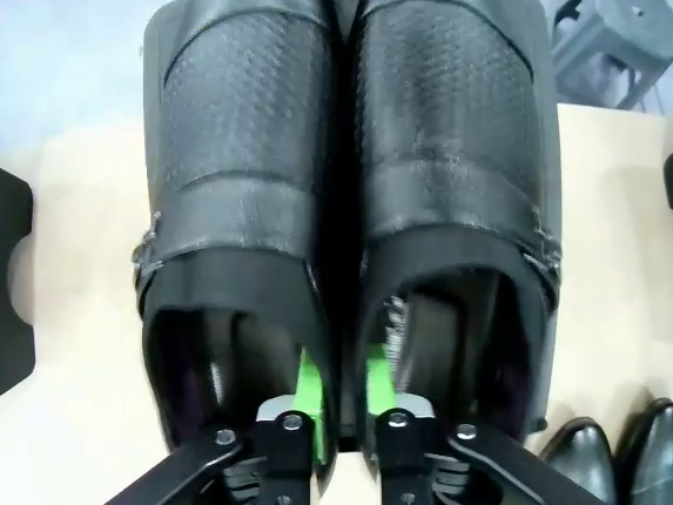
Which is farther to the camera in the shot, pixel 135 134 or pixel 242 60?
pixel 135 134

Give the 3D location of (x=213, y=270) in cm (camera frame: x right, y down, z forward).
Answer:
(-3.4, 0.5, 11.5)

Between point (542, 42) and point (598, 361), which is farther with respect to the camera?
point (598, 361)

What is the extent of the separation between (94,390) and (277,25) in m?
0.295

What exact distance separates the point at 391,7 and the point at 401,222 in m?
0.084

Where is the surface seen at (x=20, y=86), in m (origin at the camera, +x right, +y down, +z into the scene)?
(-1.180, -0.618, 1.185)

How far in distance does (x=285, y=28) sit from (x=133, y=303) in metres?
0.236

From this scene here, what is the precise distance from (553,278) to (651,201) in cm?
25.8

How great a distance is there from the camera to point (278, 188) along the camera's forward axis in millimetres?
127

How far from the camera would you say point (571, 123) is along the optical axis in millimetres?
294

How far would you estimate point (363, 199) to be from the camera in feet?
0.435

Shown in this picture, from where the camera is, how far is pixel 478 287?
0.435 ft

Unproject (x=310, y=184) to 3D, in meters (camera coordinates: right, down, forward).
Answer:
(-0.008, -0.021, 0.133)

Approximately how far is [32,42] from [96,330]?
161.1 centimetres

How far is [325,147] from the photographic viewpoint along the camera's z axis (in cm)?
14.0

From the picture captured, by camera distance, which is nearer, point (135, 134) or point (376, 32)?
point (376, 32)

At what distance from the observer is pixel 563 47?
1011 millimetres

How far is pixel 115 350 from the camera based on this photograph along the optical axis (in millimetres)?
289

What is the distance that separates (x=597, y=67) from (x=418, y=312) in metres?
1.409

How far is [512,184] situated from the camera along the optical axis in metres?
0.125

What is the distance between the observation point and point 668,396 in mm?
268

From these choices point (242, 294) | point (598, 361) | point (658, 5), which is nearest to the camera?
point (242, 294)

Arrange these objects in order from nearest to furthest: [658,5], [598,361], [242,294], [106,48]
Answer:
[242,294] < [598,361] < [658,5] < [106,48]
